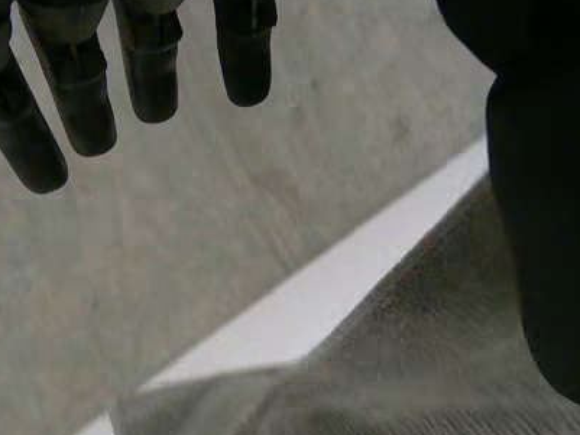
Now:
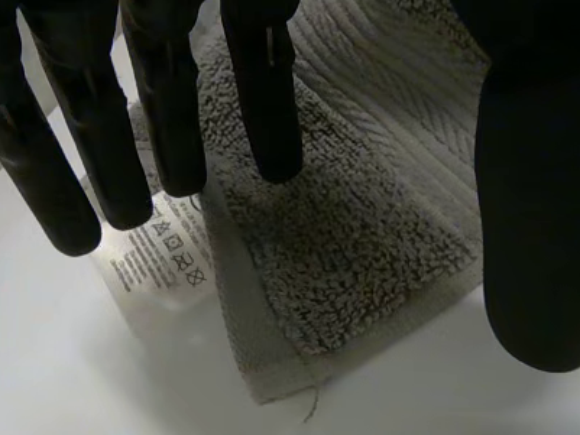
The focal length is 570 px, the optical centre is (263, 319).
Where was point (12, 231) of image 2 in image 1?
out of view
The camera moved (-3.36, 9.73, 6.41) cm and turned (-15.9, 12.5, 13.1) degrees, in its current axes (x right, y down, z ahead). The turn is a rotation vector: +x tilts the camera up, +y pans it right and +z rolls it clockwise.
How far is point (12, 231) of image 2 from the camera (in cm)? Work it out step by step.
In image 1: out of view, so can't triangulate
Depth: about 37.1 cm
